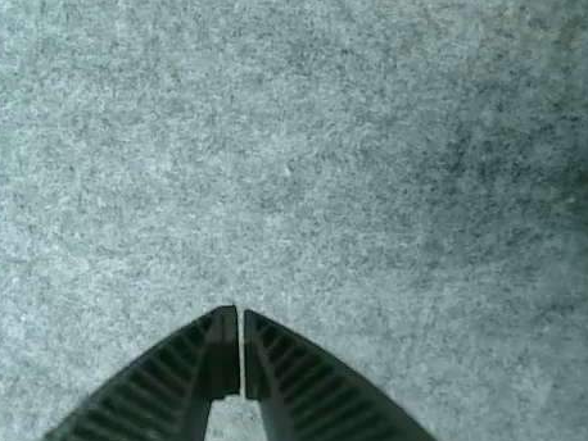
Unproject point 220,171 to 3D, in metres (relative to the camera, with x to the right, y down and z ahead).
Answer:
(-0.029, -0.019, 0.223)

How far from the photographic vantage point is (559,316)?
0.683ft

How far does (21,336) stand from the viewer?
9.45 inches

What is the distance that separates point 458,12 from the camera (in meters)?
0.21

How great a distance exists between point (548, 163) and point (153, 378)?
0.527ft

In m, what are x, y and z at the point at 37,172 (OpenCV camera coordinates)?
(-0.105, -0.020, 0.234)

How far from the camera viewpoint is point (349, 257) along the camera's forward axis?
21.7 cm

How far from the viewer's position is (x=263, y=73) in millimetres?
218

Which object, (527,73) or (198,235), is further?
(198,235)

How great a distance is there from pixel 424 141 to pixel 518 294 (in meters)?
0.06

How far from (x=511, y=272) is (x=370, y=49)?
3.72 inches

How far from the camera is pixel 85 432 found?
8.7 cm

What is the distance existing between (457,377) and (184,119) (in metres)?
0.14

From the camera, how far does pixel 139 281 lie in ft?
0.76

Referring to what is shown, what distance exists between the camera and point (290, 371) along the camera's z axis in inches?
4.19

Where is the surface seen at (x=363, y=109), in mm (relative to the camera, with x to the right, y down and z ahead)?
(25, -41, 213)

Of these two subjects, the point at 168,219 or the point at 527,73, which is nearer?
the point at 527,73

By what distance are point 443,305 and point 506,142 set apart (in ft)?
0.20

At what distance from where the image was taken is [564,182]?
0.673 ft

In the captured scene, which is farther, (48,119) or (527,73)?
(48,119)

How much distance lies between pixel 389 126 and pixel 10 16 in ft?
0.52
